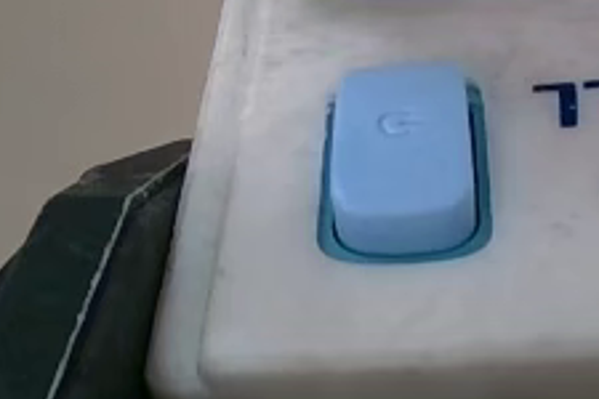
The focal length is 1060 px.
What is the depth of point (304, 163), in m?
0.080
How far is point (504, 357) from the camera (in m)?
0.067
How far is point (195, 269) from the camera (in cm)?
7.3
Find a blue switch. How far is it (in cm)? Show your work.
Position in the image: (403, 158)
Endpoints: (328, 160), (475, 160)
Size in the image = 475 - 328 = 147 px
Actual size: about 1.1 cm
Depth = focal length * actual size / size in the image = 1060 * 1.1 / 147 = 7.9 cm
